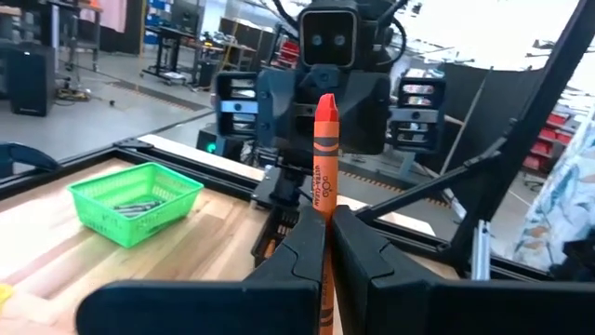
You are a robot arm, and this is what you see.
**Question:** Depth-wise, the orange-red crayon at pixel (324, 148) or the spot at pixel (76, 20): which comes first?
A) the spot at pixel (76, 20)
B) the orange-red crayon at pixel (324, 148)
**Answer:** B) the orange-red crayon at pixel (324, 148)

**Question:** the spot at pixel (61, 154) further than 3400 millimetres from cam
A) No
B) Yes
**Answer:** A) No

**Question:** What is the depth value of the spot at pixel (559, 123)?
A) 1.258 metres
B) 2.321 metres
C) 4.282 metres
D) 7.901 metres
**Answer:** C) 4.282 metres

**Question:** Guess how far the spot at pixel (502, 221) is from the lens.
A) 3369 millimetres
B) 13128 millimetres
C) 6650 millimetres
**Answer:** A) 3369 millimetres

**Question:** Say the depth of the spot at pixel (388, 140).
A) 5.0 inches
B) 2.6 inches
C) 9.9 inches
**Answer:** C) 9.9 inches

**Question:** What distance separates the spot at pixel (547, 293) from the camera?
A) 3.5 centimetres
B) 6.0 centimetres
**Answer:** A) 3.5 centimetres

